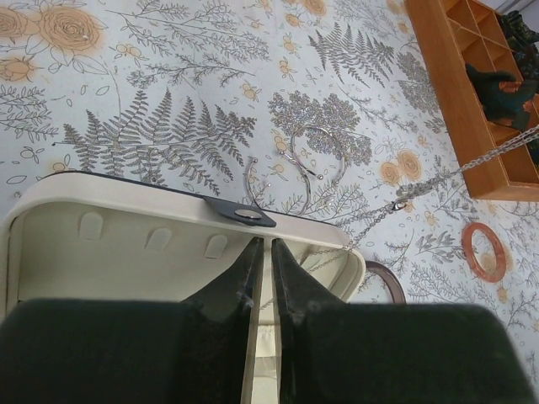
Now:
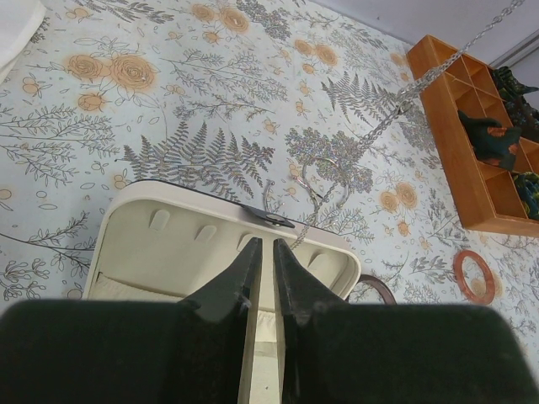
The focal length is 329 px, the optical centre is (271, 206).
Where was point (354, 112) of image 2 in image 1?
[348, 71]
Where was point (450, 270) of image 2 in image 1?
[458, 246]
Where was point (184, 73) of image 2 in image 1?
[138, 29]
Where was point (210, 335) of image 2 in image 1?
on the gripper
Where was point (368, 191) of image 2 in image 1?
[367, 163]
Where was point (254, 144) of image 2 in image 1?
[231, 114]
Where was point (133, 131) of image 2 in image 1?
[75, 106]
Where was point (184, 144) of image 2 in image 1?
[144, 118]
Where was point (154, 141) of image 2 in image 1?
[104, 117]
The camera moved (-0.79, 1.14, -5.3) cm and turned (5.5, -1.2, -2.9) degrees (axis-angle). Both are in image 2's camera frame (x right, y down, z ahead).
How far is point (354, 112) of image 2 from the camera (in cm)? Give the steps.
Match in image 1: (348, 71)
Lens distortion: small
Without the rotation = (348, 71) rotated by (-5.5, 1.2, 2.9) degrees = (358, 110)
Parallax in x = 358 - 354 = 4 px, too small to triangulate
Depth by eye ≈ 46.5 cm
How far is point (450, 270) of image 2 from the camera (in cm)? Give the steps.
Match in image 1: (458, 246)
Lens distortion: small
Without the rotation = (458, 246) rotated by (-5.5, 1.2, 2.9) degrees = (468, 289)
Parallax in y = 289 - 270 = 19 px
Pixels from centre = 289 - 206 = 83 px
Depth = (focal length * move down - pixels from centre * move ahead) / parallax = (329 * 1.14 - 83 * (-5.3)) / 19 = (375.06 - (-439.9)) / 19 = 814.96 / 19 = 42.9 cm
